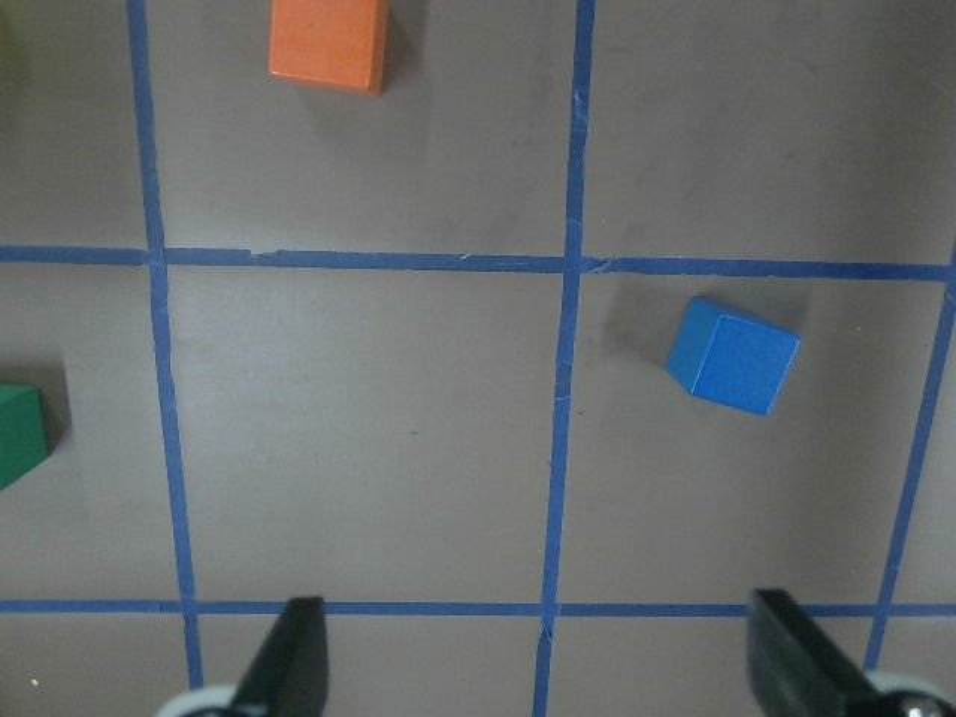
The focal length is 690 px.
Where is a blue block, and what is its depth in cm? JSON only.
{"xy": [732, 359], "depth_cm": 38.0}
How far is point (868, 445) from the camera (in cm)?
45.3
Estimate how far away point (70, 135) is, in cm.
38.9
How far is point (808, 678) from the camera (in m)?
0.12
